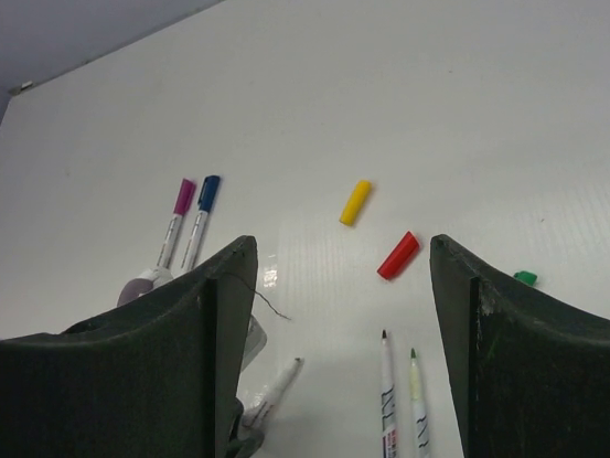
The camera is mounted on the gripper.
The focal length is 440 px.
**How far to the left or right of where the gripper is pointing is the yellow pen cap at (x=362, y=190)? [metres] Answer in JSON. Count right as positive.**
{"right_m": 0.016}

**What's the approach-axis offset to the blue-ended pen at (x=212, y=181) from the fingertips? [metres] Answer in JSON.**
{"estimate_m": 0.222}

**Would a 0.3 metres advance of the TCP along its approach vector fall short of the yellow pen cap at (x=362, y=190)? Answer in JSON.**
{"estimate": false}

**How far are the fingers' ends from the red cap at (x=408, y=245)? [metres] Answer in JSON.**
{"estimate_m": 0.198}

